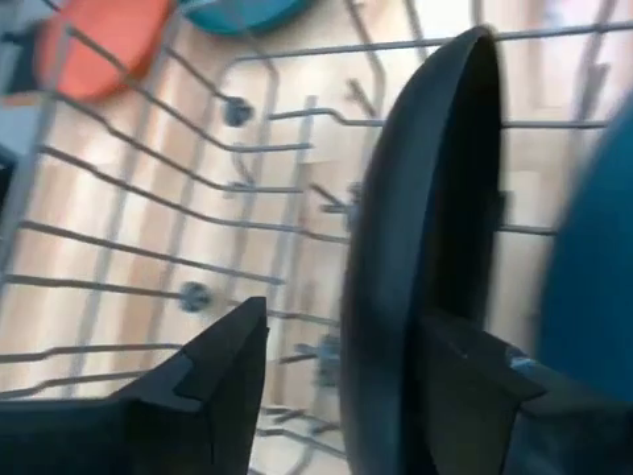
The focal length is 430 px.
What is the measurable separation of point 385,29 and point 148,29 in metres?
0.274

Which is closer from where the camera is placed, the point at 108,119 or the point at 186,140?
the point at 186,140

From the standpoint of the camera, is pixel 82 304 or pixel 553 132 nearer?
pixel 553 132

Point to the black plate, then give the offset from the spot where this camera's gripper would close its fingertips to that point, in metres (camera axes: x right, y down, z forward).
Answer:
[421,224], offset (0.019, -0.022, -0.015)

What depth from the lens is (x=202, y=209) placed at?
0.389m

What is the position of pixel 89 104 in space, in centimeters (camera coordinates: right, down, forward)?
(-27.1, -15.8, 49.0)

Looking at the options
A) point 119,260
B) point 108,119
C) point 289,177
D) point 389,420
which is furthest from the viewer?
point 108,119

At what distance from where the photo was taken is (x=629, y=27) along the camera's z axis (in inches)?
11.12

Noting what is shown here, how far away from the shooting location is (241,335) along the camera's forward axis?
0.080 m

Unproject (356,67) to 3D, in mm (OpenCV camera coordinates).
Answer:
(34, -146, 371)

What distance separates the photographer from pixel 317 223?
13.47 inches

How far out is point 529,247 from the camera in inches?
11.10

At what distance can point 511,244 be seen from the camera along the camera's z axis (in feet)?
0.940

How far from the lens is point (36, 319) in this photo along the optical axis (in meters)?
0.427

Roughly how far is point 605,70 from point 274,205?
9.92 inches

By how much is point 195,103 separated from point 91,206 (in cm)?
15.8

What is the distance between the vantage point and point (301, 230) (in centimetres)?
34.3

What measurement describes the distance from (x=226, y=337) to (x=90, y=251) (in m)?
0.409
